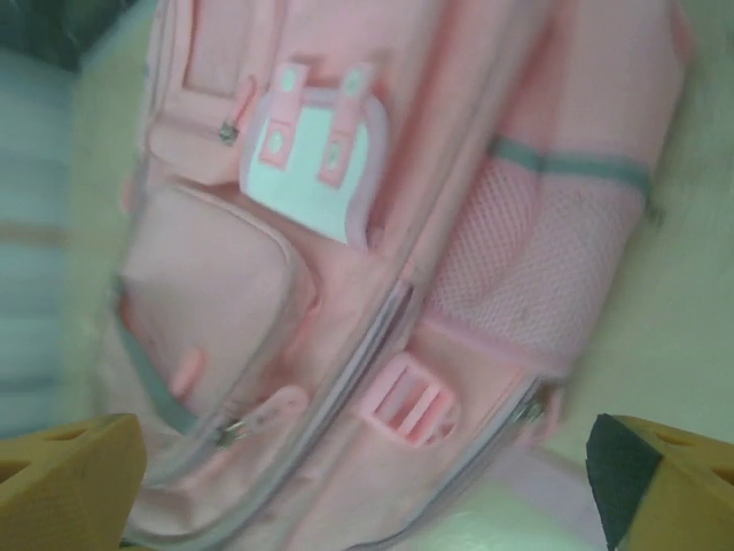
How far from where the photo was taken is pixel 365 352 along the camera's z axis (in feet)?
0.639

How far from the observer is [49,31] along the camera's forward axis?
0.712 metres

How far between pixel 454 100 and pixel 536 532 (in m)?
0.200

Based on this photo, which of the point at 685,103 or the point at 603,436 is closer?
the point at 603,436

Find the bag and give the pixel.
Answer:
[344,310]

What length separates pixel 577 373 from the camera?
0.675 ft

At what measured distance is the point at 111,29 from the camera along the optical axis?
61.0cm

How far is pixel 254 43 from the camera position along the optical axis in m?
0.277

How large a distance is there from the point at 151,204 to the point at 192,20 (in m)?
0.138

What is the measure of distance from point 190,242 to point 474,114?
200 millimetres

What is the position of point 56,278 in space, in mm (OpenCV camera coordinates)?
(-478, 9, 696)

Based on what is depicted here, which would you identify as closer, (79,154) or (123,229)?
(123,229)

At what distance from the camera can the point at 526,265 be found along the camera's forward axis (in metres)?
0.183

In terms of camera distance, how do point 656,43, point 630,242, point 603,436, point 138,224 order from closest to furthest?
point 603,436 < point 656,43 < point 630,242 < point 138,224

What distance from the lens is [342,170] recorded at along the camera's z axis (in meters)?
0.214

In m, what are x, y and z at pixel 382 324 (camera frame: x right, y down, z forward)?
(0.008, 0.022, 0.192)

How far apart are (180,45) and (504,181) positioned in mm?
279

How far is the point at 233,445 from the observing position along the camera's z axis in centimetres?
21.0
